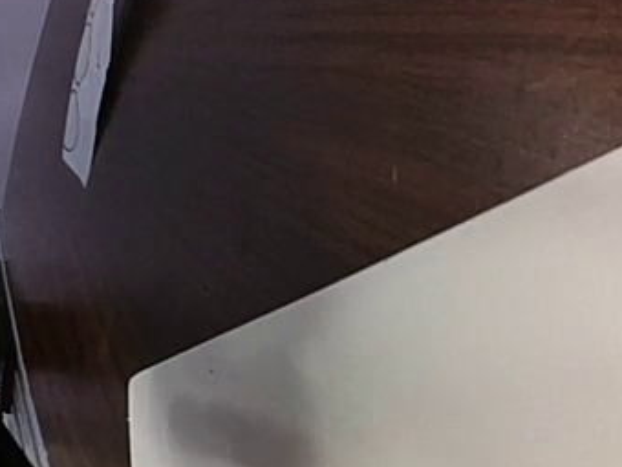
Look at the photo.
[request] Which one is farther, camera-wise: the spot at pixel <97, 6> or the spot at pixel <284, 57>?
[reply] The spot at pixel <97, 6>.
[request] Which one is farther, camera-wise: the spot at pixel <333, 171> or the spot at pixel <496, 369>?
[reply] The spot at pixel <333, 171>.
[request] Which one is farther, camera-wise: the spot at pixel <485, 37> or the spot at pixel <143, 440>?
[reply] The spot at pixel <143, 440>.
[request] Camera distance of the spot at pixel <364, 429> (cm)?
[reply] 10.2 cm.
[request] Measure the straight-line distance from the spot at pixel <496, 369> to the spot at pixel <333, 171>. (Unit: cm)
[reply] 5.4 cm.
